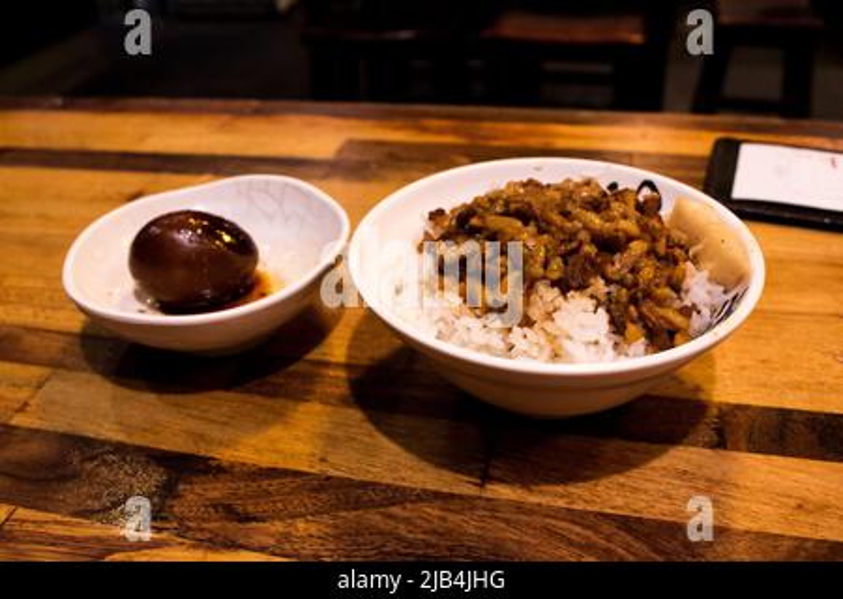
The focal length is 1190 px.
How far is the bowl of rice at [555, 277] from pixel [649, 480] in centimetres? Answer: distance from the bowl of rice at [555, 277] to pixel [649, 480] is roughly 7.8 centimeters
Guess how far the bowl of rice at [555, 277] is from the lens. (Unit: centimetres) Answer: The bowl of rice at [555, 277] sits 42.4 centimeters from the camera.
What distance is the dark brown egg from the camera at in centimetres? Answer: The camera's distance to the dark brown egg comes out to 45.7 centimeters.
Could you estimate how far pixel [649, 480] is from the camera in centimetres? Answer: From the lens, pixel [649, 480] is about 40.8 centimeters away.
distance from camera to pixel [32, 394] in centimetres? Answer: The distance from the camera to pixel [32, 394] is 46.5 centimeters.
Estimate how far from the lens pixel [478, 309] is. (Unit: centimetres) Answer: Seen from the camera, pixel [478, 309] lies at a depth of 42.6 centimeters.
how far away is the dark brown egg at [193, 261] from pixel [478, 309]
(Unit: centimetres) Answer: The dark brown egg at [193, 261] lies at a distance from pixel [478, 309] of about 11.4 centimeters.
